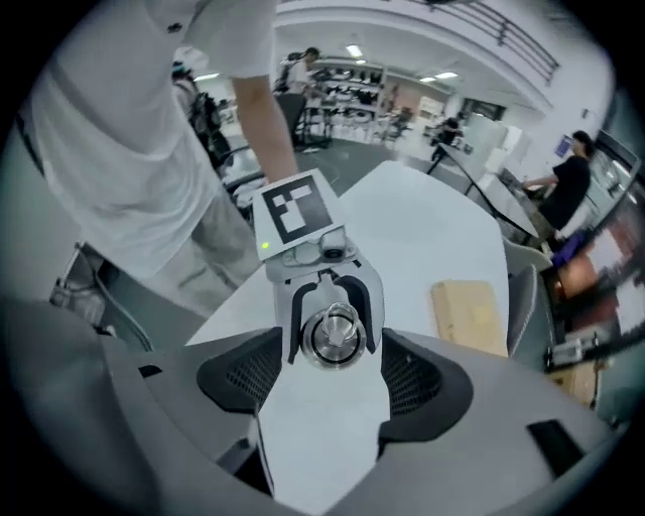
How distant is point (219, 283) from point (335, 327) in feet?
1.403

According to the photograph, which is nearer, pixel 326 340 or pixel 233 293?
pixel 326 340

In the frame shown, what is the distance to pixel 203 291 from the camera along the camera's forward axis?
0.344 metres

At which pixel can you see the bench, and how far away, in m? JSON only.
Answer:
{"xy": [422, 231], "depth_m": 0.376}

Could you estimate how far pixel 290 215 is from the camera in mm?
129

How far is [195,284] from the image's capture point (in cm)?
32.2

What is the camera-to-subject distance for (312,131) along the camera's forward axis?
9.035 feet

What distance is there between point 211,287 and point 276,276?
36.0 cm

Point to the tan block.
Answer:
[470, 313]

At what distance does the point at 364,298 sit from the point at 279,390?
201mm

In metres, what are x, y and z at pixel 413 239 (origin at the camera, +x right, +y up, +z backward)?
(0.214, 0.045, -0.359)

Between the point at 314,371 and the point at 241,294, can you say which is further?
the point at 241,294

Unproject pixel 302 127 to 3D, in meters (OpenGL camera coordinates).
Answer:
(-0.559, 2.688, -2.568)

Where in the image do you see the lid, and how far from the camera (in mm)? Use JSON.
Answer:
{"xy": [336, 336], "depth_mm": 111}

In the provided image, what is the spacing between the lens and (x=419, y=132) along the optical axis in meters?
2.866

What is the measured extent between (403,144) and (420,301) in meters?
3.901

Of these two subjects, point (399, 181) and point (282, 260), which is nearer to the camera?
point (282, 260)

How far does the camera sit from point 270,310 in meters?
0.258

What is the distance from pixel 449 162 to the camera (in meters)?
2.452

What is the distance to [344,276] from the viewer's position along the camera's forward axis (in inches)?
6.44
